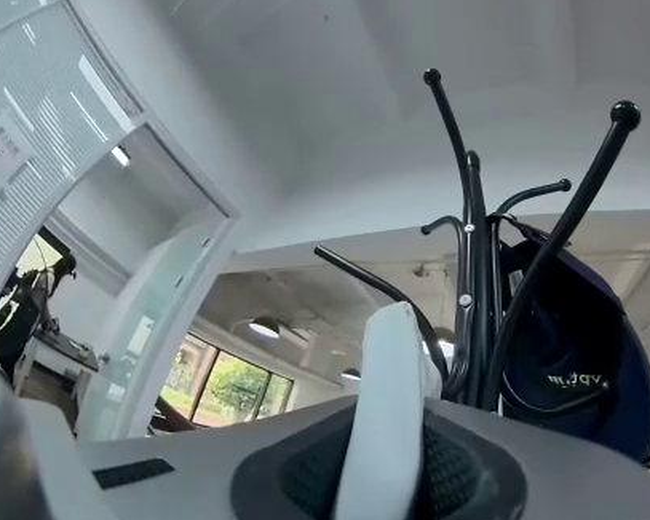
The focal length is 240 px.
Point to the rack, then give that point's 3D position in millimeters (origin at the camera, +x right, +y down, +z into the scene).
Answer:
(473, 281), at (136, 20, 195)

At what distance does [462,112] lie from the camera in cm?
160.4

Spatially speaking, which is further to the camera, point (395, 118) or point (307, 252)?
point (395, 118)

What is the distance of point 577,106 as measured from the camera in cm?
99.2

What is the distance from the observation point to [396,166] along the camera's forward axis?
1.539m

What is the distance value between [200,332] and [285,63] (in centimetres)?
466.3

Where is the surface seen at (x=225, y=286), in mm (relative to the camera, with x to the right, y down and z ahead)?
(-1835, 467, 4488)

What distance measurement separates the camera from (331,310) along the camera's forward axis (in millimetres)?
5375

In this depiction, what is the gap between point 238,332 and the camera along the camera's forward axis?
468.1 centimetres

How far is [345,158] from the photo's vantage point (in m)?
2.042

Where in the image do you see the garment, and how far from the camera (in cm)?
(598,338), 12.8 cm

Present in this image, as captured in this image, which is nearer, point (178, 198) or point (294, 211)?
point (294, 211)

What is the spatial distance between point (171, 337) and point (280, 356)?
403.8 centimetres

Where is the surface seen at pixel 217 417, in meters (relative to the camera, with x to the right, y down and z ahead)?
(-2.565, 3.430, 4.850)

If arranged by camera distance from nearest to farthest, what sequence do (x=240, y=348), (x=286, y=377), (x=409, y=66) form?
(x=409, y=66) → (x=240, y=348) → (x=286, y=377)

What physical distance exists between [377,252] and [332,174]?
985 millimetres

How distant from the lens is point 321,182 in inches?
77.31

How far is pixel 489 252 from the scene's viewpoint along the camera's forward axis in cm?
21.5

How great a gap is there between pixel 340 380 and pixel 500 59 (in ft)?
22.674
